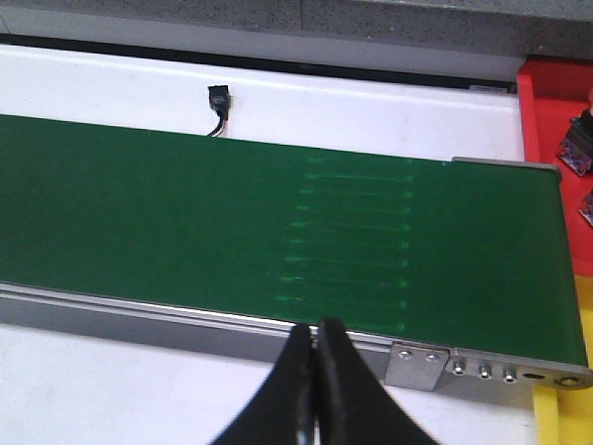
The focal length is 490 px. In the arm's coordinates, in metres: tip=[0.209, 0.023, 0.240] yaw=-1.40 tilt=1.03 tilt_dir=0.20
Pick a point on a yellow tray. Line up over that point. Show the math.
Yellow tray: at (571, 418)
Spot straight below the gripper: below the picture
Error right in the picture ≈ 0.151 m
Error up in the picture ≈ 0.053 m
Picture right, in the arm's axes = (cos(yaw), sin(yaw)) = (cos(-1.40), sin(-1.40)) = (0.170, -0.985)
Picture up, in the arm's axes = (-sin(yaw), cos(yaw)) = (0.985, 0.170)
Move = error right × picture right + error up × picture up = 0.151 × (0.170, -0.985) + 0.053 × (0.985, 0.170) = (0.078, -0.140) m
Target = tip + move = (0.209, 0.023) + (0.078, -0.140) = (0.287, -0.117) m
Length of the move = √(0.078² + (-0.140)²) = 0.160 m
Lined up to begin with (within 0.02 m)? 0.160 ≥ 0.02, so no
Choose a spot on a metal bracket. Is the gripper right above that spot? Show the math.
Metal bracket: at (415, 367)
Spot straight below the gripper: below the picture
Error right in the picture ≈ 0.048 m
Error up in the picture ≈ 0.072 m
Picture right, in the arm's axes = (cos(yaw), sin(yaw)) = (cos(-1.40), sin(-1.40)) = (0.170, -0.985)
Picture up, in the arm's axes = (-sin(yaw), cos(yaw)) = (0.985, 0.170)
Move = error right × picture right + error up × picture up = 0.048 × (0.170, -0.985) + 0.072 × (0.985, 0.170) = (0.079, -0.035) m
Target = tip + move = (0.209, 0.023) + (0.079, -0.035) = (0.288, -0.012) m
Length of the move = √(0.079² + (-0.035)²) = 0.086 m
Lined up (within 0.02 m)? 0.086 ≥ 0.02, so no
